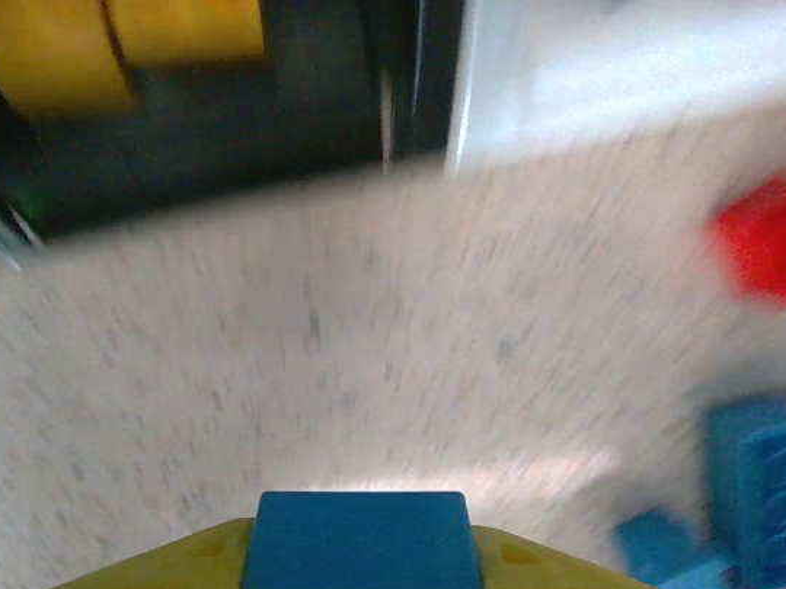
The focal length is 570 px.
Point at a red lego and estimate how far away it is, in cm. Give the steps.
Pixel: (767, 231)
Edge pixels: (767, 182), (767, 295)
Apparent size = 295 - 182 = 113 px
Physical size ≈ 3.6 cm
Distance = focal length × physical size / apparent size = 570 × 3.6 / 113 = 18.2 cm
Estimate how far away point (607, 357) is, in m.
0.193
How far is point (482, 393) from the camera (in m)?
0.193
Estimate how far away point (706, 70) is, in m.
0.134
